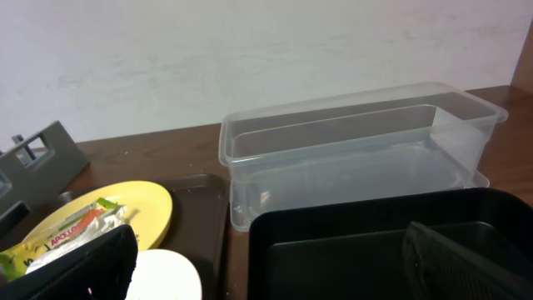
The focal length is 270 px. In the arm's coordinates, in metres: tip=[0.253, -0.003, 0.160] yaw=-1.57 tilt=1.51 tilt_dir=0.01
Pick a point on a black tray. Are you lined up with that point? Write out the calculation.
Black tray: pixel (325, 254)
Spot straight below the gripper: below the image
Gap right in the image ≈ 0.037 m
Gap up in the image ≈ 0.132 m
Image right, in the arm's axes = (cos(yaw), sin(yaw)) = (cos(-1.57), sin(-1.57)) = (0.001, -1.000)
Image up, in the arm's axes = (-sin(yaw), cos(yaw)) = (1.000, 0.001)
Move = gap right · image right + gap up · image up = 0.037 · (0.001, -1.000) + 0.132 · (1.000, 0.001) = (0.132, -0.037) m
New position = tip + move = (0.253, -0.003) + (0.132, -0.037) = (0.385, -0.040) m
Length of the move = √(0.132² + (-0.037)²) = 0.137 m
Lined up (within 0.02 m)? 0.137 ≥ 0.02, so no
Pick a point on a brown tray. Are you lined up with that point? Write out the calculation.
Brown tray: pixel (198, 191)
Spot straight below the gripper: below the image
Gap right in the image ≈ -0.129 m
Gap up in the image ≈ 0.262 m
Image right, in the arm's axes = (cos(yaw), sin(yaw)) = (cos(-1.57), sin(-1.57)) = (0.001, -1.000)
Image up, in the arm's axes = (-sin(yaw), cos(yaw)) = (1.000, 0.001)
Move = gap right · image right + gap up · image up = -0.129 · (0.001, -1.000) + 0.262 · (1.000, 0.001) = (0.262, 0.129) m
New position = tip + move = (0.253, -0.003) + (0.262, 0.129) = (0.515, 0.126) m
Length of the move = √(0.262² + 0.129²) = 0.292 m
Lined up (within 0.02 m)? 0.292 ≥ 0.02, so no
